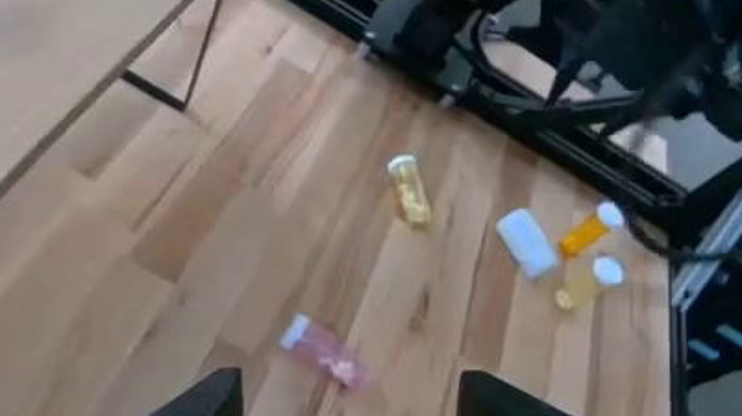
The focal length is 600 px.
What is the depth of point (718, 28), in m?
0.380
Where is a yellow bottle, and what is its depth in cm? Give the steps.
Pixel: (404, 167)
Edges: (399, 156), (421, 226)
Size in pixels = sqrt((421 - 399)^2 + (226 - 156)^2) = 73 px
Actual size: about 6.9 cm
Distance = focal length * actual size / size in pixels = 600 * 6.9 / 73 = 56.7 cm
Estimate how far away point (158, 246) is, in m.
0.441
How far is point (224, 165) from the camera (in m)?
0.501
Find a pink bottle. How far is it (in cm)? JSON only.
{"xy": [309, 339], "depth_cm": 44.2}
